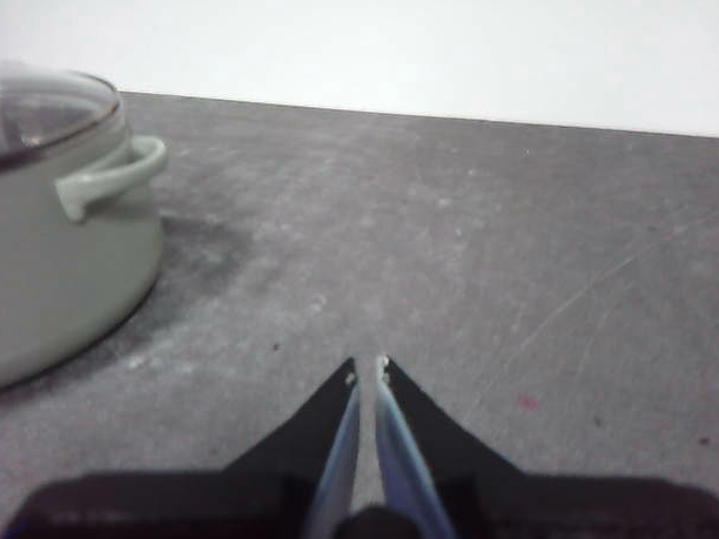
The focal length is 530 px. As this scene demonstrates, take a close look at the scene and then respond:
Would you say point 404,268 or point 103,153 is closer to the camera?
point 103,153

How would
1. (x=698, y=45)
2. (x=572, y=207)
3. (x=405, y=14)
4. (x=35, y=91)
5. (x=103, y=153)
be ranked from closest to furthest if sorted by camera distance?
1. (x=103, y=153)
2. (x=35, y=91)
3. (x=572, y=207)
4. (x=698, y=45)
5. (x=405, y=14)

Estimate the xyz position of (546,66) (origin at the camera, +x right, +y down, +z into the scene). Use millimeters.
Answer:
(243, -263, 684)

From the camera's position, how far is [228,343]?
1.151 ft

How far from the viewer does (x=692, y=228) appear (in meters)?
0.47

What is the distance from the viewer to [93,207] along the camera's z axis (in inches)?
11.80

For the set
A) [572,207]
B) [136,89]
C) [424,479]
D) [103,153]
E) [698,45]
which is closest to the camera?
[424,479]

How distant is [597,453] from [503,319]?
0.369 feet

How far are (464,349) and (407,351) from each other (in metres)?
0.04

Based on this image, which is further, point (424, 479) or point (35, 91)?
point (35, 91)

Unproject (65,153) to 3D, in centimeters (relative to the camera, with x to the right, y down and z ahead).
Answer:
(-15.5, -6.1, 28.4)

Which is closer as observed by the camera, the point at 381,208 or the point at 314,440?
the point at 314,440

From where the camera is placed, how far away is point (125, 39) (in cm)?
85.4

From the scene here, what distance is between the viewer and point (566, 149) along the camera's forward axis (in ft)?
2.08

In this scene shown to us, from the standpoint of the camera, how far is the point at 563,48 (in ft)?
2.19

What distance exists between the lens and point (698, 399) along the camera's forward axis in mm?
299

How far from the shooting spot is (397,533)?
0.09 m

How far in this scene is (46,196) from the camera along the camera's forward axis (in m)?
0.28

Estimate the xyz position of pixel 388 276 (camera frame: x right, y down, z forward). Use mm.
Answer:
(23, 6, 413)

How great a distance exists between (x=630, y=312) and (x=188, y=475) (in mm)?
371

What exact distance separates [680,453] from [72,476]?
0.31 metres

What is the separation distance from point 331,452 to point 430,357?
0.26 metres

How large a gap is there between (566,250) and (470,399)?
0.641 ft
